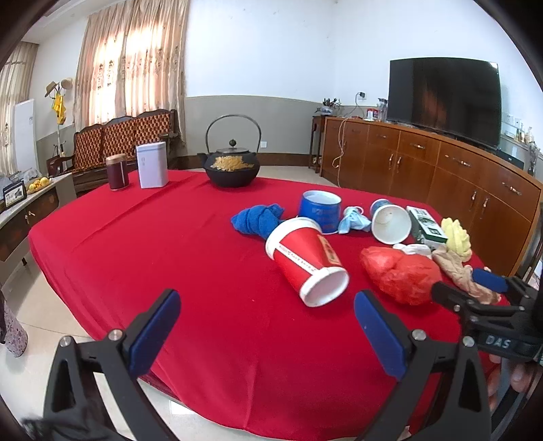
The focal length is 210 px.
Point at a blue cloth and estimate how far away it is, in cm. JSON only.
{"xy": [258, 217], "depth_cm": 30.0}
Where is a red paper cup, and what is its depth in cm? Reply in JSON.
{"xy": [305, 261], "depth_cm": 19.7}
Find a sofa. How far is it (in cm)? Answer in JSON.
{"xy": [126, 139], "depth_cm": 195.0}
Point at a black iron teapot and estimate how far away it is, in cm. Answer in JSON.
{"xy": [232, 166], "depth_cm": 47.9}
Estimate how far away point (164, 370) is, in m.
0.14
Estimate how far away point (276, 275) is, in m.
0.25
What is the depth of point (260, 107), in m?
2.33
